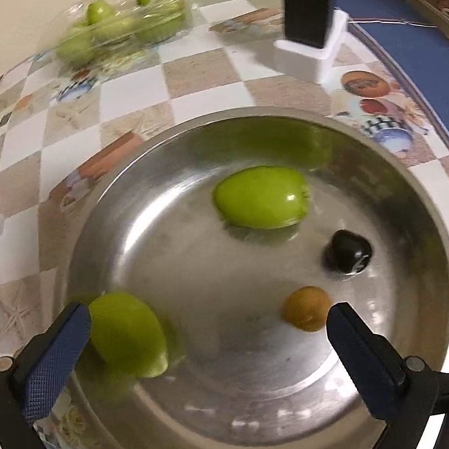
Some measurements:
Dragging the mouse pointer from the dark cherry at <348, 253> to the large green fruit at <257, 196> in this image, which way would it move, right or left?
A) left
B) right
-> A)
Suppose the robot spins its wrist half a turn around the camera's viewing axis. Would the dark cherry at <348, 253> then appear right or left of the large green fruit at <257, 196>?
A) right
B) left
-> B)
